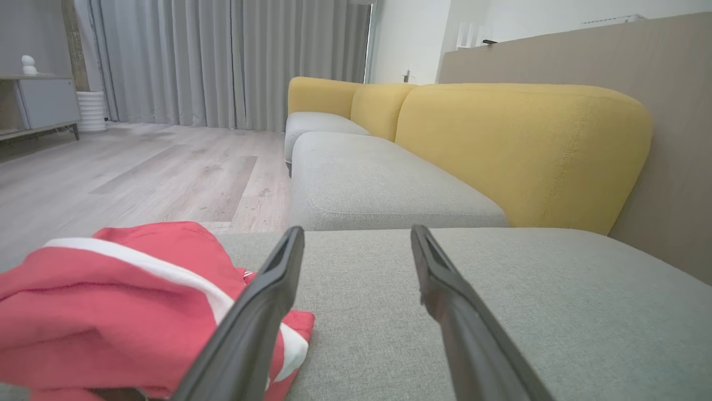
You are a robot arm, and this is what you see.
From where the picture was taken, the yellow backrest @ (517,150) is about 77.2 cm away.
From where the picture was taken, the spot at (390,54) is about 256.4 cm away.
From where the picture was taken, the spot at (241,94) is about 318.5 cm away.
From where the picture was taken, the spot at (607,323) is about 29.1 cm away.
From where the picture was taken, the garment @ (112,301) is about 13.6 cm away.
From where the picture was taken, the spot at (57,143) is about 197.9 cm away.
